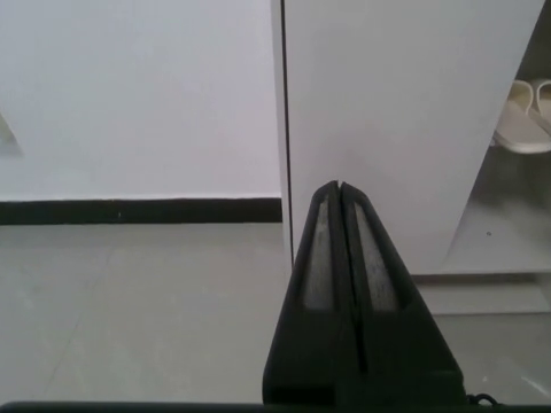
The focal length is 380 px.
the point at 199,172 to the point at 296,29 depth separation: 36.2 cm
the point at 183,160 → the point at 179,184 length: 5.1 cm
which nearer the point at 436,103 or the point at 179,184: The point at 436,103
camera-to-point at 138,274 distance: 64.6 cm
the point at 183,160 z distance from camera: 63.7 cm
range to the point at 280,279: 62.5 cm
